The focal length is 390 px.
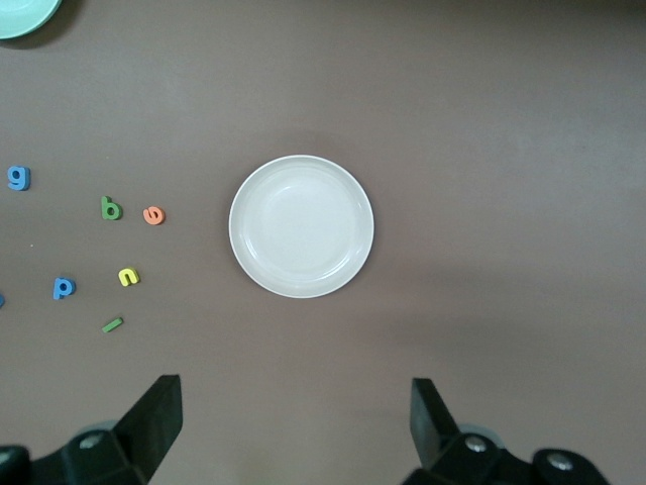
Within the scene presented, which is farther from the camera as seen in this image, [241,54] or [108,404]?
[108,404]

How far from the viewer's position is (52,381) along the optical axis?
0.604m

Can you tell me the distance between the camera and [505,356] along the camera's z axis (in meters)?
0.597

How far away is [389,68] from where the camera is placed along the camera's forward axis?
521 mm

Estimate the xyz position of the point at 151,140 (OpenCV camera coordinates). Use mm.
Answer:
(-240, -142, 536)

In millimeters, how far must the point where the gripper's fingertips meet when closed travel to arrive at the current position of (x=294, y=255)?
403

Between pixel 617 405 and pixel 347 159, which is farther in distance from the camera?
pixel 617 405

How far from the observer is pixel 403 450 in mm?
627

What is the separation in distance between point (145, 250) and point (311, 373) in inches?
12.12

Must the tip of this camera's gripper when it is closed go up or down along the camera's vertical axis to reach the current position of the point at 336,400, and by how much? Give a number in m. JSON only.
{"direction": "down", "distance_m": 0.185}

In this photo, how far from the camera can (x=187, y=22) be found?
0.509 m

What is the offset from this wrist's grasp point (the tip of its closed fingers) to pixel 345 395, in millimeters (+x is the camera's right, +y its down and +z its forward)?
(42, 177, 445)

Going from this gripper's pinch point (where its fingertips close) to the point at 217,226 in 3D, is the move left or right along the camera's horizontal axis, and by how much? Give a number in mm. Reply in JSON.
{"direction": "left", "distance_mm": 144}

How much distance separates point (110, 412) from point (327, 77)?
0.607m

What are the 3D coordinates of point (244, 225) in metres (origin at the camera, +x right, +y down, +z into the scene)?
(-0.113, -0.026, 0.548)

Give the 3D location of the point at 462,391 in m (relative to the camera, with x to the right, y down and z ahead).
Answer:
(0.214, 0.230, 0.607)

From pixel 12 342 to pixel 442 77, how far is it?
29.14 inches

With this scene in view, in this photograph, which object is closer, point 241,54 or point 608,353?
point 241,54

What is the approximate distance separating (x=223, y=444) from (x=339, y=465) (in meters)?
0.191

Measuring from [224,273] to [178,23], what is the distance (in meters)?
0.342

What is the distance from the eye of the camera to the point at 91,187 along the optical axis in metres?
0.547

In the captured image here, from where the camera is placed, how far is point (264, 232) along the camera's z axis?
0.556 m

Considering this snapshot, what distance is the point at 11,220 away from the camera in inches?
21.85

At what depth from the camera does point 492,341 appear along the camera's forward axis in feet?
1.943

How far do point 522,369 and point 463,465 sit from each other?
0.588 m
